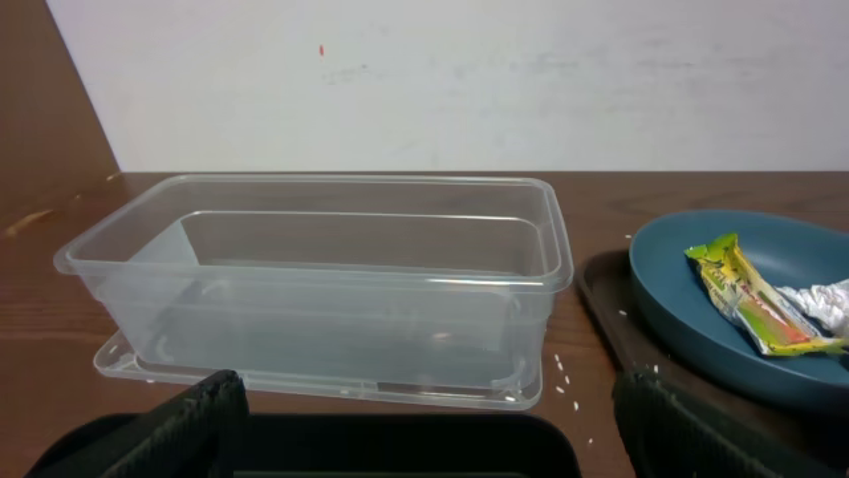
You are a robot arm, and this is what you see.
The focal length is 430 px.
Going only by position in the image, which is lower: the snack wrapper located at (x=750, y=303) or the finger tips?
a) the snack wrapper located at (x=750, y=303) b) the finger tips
b) the finger tips
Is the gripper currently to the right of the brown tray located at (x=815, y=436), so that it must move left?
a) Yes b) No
b) No
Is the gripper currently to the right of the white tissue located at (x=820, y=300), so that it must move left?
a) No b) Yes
a) No
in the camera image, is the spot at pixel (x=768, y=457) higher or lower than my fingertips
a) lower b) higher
a) lower
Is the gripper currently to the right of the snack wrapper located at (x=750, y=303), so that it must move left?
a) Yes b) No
b) No
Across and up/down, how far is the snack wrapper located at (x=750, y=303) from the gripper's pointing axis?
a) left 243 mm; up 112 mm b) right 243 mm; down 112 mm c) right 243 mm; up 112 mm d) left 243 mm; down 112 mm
b) right 243 mm; down 112 mm
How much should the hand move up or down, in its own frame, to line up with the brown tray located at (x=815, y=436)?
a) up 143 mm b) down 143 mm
b) down 143 mm
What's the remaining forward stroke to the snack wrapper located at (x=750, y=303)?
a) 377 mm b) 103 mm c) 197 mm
c) 197 mm
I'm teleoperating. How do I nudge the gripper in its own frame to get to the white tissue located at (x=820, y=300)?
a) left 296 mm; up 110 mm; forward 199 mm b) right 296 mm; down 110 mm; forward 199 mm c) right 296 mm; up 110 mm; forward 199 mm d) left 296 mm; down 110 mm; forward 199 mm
b) right 296 mm; down 110 mm; forward 199 mm
